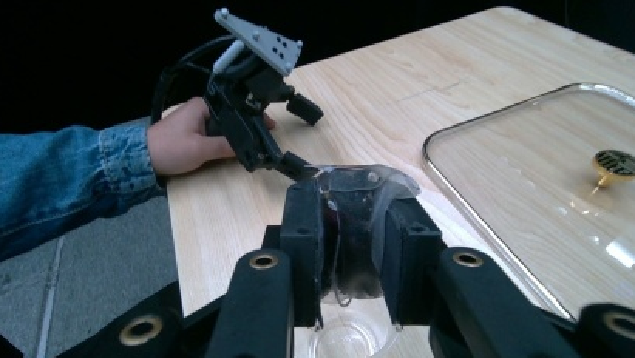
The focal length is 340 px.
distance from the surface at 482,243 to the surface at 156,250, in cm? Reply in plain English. The surface at 156,250 lies at a distance from the surface at 482,243 of about 108 centimeters.
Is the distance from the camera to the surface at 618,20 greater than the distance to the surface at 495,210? Yep.
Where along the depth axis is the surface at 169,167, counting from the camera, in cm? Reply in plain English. In camera coordinates, the surface at 169,167 has a depth of 33 centimeters.
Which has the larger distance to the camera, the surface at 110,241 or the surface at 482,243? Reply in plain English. Between the surface at 110,241 and the surface at 482,243, the one lying at greater depth is the surface at 110,241.
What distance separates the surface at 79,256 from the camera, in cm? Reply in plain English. Looking through the camera, the surface at 79,256 is about 112 centimeters away.
